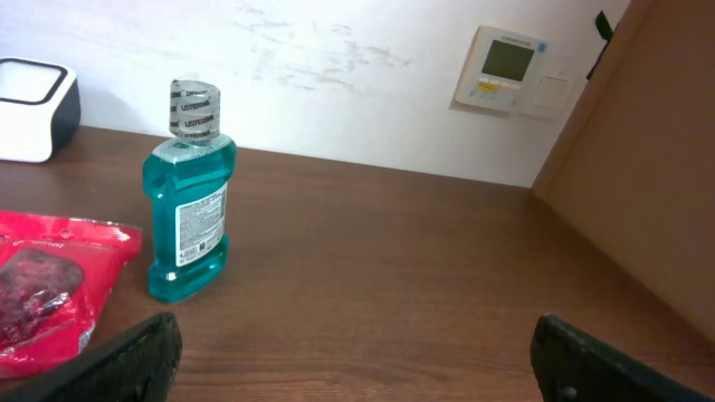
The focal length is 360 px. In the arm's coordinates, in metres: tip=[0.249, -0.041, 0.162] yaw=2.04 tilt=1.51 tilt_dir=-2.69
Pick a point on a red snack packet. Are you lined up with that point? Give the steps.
Red snack packet: at (65, 255)
Spot straight below the gripper: below the picture
Gap right in the picture ~ -0.193 m
Gap up in the picture ~ 0.148 m
Picture right, in the arm's axes = (cos(yaw), sin(yaw)) = (cos(2.04), sin(2.04)) = (-0.452, 0.892)
Picture up, in the arm's axes = (-sin(yaw), cos(yaw)) = (-0.892, -0.452)
Move = gap right * picture right + gap up * picture up = -0.193 * (-0.452, 0.892) + 0.148 * (-0.892, -0.452) = (-0.045, -0.239) m
New position = tip + move = (0.249, -0.041) + (-0.045, -0.239) = (0.204, -0.280) m
Length of the move = sqrt((-0.045)**2 + (-0.239)**2) = 0.243 m
Lined up (within 0.02 m)? 0.243 >= 0.02, so no
